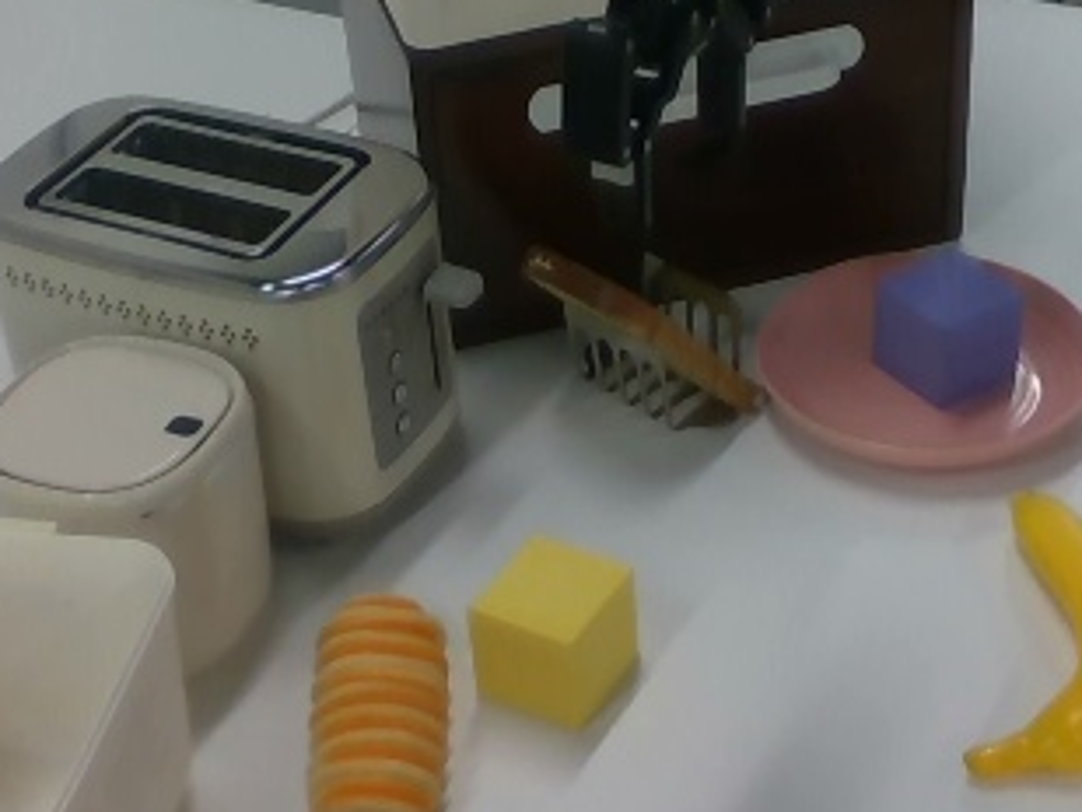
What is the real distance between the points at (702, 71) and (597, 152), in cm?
12.1
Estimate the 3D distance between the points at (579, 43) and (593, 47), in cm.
0.6
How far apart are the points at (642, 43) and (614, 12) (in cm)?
2.8
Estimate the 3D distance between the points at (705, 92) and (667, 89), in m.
0.10
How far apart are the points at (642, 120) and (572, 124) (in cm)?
3.1
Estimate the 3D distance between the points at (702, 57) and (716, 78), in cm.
1.2
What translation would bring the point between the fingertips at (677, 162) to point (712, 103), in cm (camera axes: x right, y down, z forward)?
1.9, -2.8, 2.9
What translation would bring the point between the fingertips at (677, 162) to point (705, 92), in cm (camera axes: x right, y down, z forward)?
1.5, -3.3, 2.8
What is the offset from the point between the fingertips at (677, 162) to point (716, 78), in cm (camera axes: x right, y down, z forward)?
1.9, -3.9, 2.0
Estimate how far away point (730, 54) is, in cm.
96.2
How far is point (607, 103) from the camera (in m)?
0.86
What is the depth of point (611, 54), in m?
0.85
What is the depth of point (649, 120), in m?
0.89
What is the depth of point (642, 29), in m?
0.87
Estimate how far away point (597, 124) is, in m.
0.89
